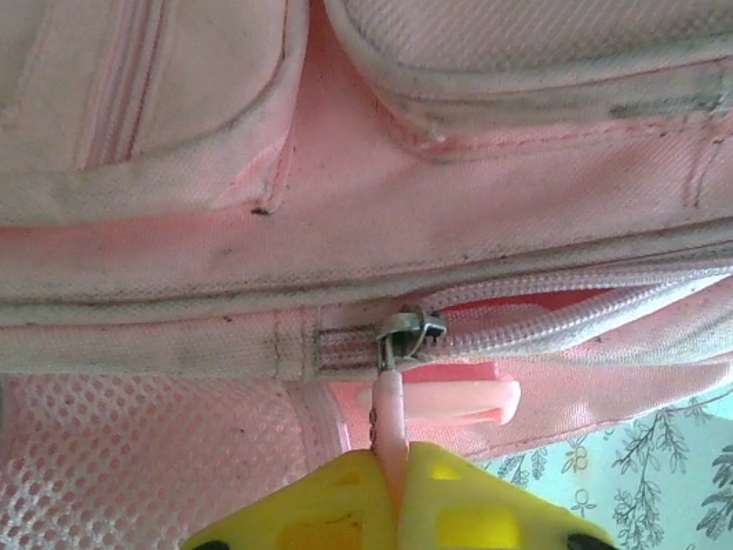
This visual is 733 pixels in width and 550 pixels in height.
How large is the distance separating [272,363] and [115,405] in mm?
46

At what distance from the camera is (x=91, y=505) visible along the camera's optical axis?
125 mm

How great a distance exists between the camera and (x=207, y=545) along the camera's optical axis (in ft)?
0.211

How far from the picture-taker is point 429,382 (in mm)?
117

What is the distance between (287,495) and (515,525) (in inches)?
1.24

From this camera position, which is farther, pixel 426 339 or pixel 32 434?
pixel 32 434

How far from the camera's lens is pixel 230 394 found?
129 mm

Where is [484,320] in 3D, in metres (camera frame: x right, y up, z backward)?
(0.023, -0.009, -0.104)

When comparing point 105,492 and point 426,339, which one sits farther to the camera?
point 105,492

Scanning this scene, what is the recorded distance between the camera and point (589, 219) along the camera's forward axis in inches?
3.85

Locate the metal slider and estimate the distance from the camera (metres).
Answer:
(408, 331), 0.102 metres

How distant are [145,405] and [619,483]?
0.181 meters

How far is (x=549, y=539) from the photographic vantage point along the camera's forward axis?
0.203 ft

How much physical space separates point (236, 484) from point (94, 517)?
0.107 feet

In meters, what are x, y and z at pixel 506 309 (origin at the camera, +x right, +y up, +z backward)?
(0.027, -0.007, -0.104)

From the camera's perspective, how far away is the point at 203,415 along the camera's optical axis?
128 mm

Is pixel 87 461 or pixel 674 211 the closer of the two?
pixel 674 211

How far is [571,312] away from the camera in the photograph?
0.337 feet
